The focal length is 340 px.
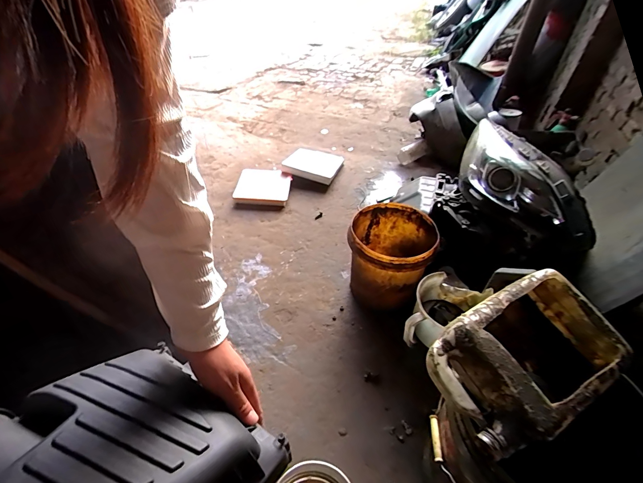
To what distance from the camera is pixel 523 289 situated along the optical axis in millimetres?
560

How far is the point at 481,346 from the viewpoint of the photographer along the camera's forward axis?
495mm

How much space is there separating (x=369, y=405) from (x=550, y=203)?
725mm

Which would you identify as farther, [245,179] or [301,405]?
[245,179]

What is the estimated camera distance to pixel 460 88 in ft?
6.54

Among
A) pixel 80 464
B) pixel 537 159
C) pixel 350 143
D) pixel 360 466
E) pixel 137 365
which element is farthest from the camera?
pixel 350 143

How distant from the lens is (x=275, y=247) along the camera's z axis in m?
1.34

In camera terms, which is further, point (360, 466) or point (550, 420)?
point (360, 466)

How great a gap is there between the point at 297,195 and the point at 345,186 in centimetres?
25.2

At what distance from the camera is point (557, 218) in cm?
90.0

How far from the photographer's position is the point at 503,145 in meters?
1.11

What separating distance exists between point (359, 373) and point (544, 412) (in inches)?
21.99

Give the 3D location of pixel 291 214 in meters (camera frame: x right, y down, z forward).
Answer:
(-0.132, -0.122, 1.511)

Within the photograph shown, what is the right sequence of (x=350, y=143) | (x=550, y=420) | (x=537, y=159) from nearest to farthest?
(x=550, y=420), (x=537, y=159), (x=350, y=143)

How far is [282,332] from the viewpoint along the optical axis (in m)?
1.05

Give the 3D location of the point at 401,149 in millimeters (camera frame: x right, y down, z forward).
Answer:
(462, -529, 1959)

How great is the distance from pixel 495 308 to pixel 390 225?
65.4 cm

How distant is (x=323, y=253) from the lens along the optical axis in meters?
1.32

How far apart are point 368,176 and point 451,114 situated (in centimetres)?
48.8

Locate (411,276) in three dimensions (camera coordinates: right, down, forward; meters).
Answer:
(0.263, 0.104, 0.992)

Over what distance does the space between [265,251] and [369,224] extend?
0.42 meters

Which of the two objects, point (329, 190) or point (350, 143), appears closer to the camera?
point (329, 190)

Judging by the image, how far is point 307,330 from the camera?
107.0 cm
